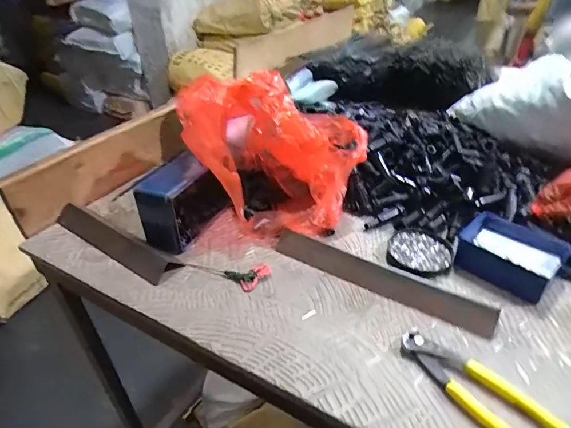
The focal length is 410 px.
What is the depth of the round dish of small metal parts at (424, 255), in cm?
54.7
